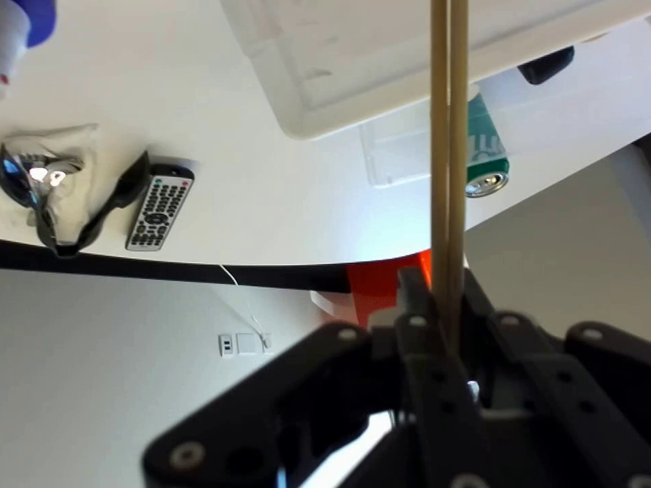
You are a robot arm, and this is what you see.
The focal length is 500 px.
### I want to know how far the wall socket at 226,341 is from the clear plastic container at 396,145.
~234.5 centimetres

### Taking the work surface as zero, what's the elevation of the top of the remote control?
~2.6 centimetres

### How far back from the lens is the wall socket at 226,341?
~268.4 centimetres

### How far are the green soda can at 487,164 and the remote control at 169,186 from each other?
~37.1 centimetres

